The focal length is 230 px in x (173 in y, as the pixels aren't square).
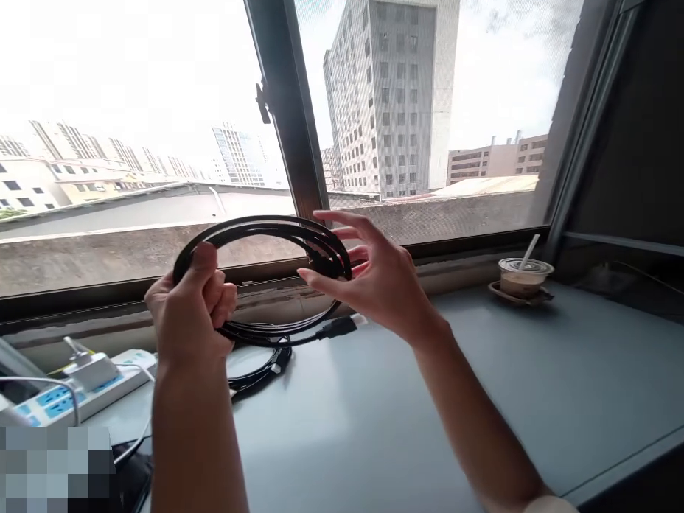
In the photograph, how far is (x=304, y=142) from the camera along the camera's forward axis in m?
0.416

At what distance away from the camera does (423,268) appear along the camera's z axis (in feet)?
1.886

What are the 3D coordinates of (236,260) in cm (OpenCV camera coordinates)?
(-90.4, 4.4, 207.3)

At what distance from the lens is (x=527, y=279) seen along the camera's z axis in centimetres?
46.2

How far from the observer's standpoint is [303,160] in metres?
0.429

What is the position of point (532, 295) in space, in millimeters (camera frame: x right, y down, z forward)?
(409, 110, 466)

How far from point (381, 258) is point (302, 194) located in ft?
1.137

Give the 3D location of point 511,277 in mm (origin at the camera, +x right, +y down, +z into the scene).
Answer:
(372, 60, 480)

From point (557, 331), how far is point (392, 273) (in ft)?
1.486

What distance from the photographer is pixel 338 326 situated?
0.685ft

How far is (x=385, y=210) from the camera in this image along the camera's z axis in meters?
2.214

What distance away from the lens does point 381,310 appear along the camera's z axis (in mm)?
163

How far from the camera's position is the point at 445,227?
86.42 inches

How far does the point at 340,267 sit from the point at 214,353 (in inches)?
5.01

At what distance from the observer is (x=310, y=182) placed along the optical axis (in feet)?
1.473
